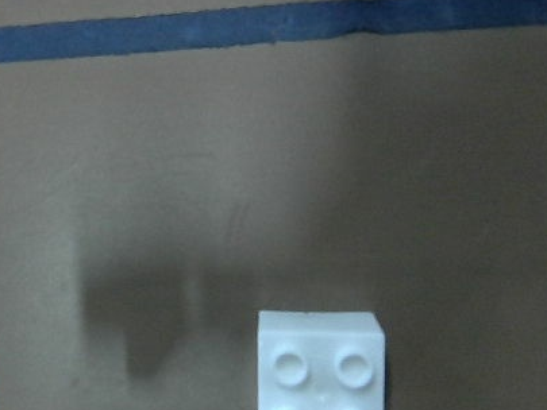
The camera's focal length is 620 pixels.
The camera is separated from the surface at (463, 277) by 17.0 centimeters.
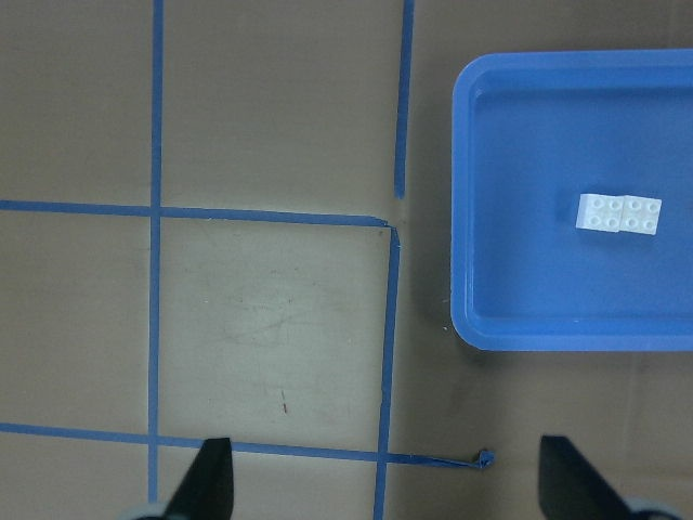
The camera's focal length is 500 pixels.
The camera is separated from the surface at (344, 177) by 48.8 centimeters.
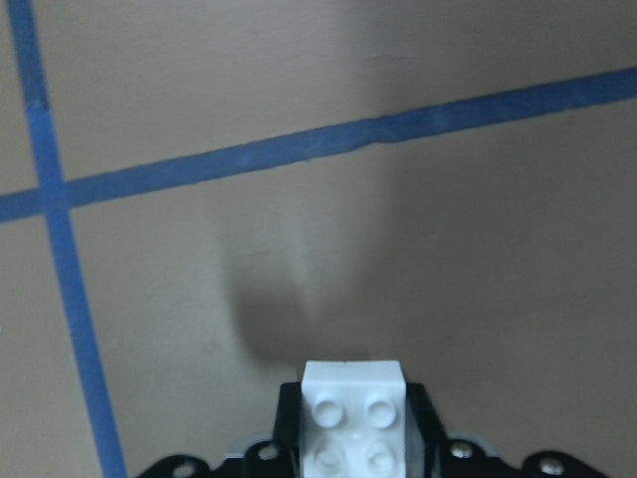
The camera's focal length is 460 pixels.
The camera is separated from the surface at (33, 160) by 17.6 centimeters.
